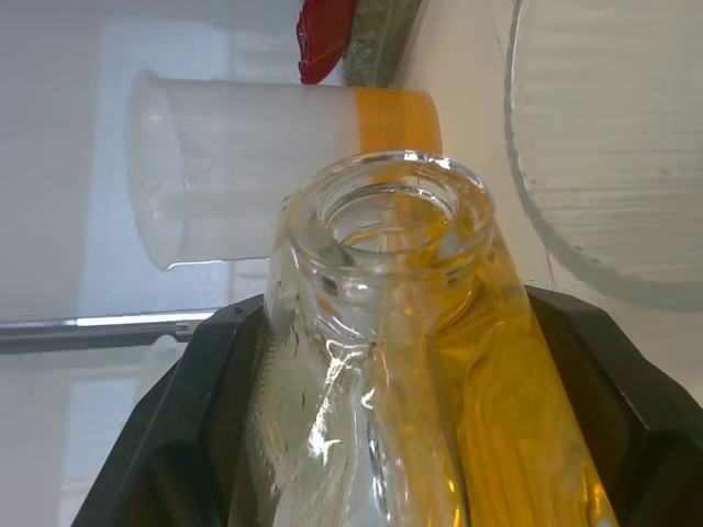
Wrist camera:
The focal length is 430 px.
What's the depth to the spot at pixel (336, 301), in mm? About 77 millimeters
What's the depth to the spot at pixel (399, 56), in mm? About 477 millimeters
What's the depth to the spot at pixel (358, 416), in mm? About 69 millimeters
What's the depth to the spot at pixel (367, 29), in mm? About 434 millimeters
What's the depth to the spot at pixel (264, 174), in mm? About 349 millimeters
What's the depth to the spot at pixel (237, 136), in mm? About 348 millimeters
